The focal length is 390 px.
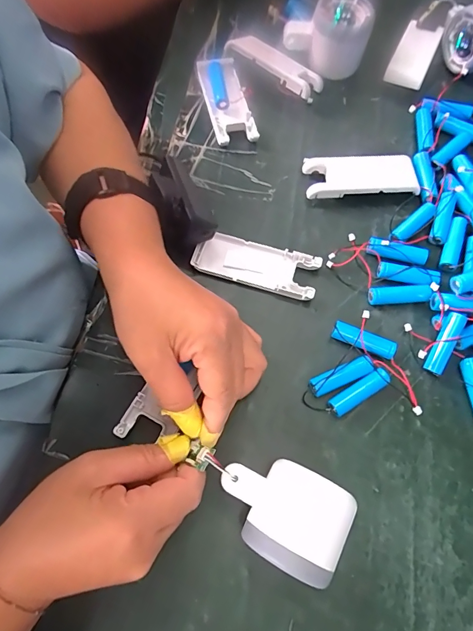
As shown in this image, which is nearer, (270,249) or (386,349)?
(386,349)

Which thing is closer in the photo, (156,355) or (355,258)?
(156,355)

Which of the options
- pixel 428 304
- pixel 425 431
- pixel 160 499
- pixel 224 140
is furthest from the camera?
pixel 224 140

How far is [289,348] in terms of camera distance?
0.317 metres

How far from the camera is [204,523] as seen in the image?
0.271 meters

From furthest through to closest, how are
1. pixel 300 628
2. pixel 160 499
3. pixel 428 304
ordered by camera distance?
pixel 428 304 → pixel 300 628 → pixel 160 499

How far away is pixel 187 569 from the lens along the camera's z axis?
25.9 cm

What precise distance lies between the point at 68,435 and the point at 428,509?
0.267 metres

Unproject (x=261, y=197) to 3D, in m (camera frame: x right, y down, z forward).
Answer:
(0.023, -0.111, 0.363)

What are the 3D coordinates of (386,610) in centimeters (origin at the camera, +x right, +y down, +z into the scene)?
(10.0, 19.5, 25.3)

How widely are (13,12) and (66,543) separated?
12.70 inches

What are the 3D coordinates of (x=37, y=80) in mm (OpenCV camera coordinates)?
(-132, -156, 263)

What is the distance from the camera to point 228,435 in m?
0.292

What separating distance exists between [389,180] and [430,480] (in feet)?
0.819

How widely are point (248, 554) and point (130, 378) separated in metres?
0.151

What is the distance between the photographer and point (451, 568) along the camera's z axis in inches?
10.34

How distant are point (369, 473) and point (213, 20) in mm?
486

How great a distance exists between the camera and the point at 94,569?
0.692ft

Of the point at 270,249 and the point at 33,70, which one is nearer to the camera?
the point at 33,70

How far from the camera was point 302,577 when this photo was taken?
0.214m

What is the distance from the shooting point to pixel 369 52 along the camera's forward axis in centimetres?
41.9

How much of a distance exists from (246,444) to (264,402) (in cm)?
3.4

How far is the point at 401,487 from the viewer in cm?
28.0
